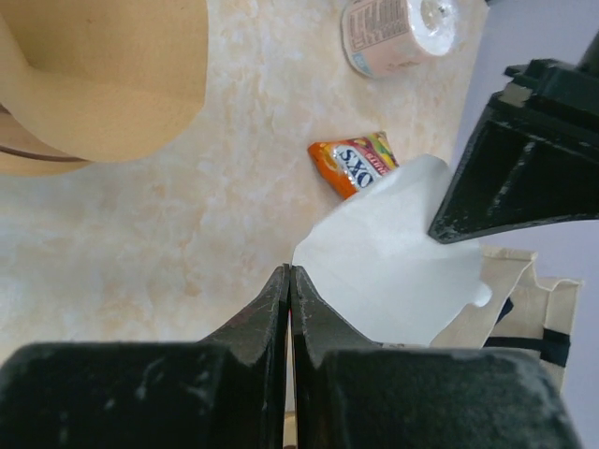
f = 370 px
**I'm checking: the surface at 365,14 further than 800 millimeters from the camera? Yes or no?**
No

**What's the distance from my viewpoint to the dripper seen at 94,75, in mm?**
174 millimeters

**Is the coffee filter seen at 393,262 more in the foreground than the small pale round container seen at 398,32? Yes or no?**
Yes

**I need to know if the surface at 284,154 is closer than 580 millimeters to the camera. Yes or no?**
Yes

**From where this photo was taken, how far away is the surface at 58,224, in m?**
0.316 meters

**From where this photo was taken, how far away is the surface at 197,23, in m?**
0.154 meters

